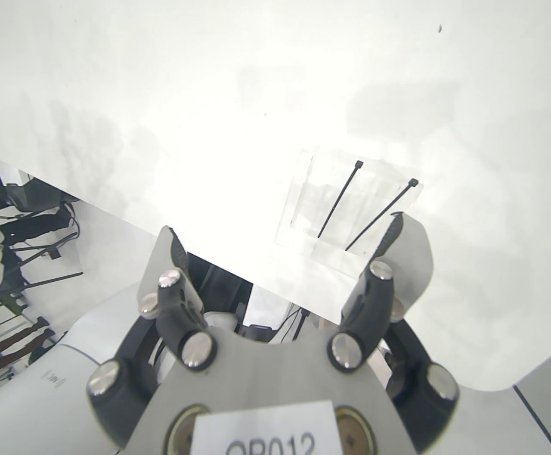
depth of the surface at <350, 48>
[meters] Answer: 0.159 m.
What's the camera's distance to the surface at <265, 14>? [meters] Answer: 0.173 m.
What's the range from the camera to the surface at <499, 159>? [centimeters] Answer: 14.7 cm.
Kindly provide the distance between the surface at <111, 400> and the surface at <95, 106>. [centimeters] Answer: 38.6 cm.
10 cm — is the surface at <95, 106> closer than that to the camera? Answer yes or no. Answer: No.
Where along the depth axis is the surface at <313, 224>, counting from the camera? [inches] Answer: 8.6 in.
